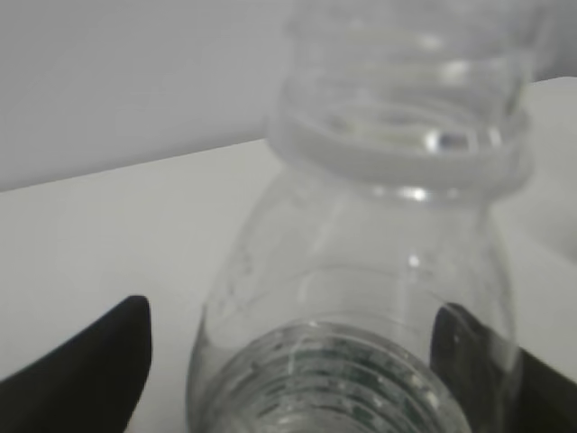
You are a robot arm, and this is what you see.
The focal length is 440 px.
For alignment with the bottle at [379, 270], what lateral step should the arm take? Answer in a sentence. My estimate is 5.1 cm right.
how far do I still have to push forward to be even with the bottle at [379, 270]
Tell me briefly. Still 13.2 cm.
